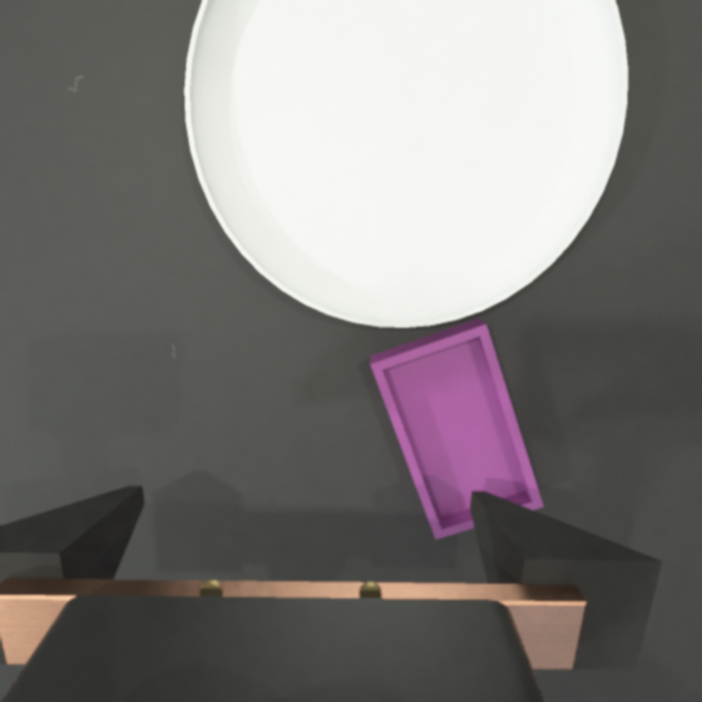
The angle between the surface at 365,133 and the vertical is 90°.
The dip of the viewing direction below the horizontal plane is 76°.
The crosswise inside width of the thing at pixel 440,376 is 35mm.
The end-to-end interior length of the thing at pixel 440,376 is 65mm.
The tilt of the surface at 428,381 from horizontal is 0°.
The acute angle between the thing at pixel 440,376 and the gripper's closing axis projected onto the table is 68°.
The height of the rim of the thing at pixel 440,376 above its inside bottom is 8mm.
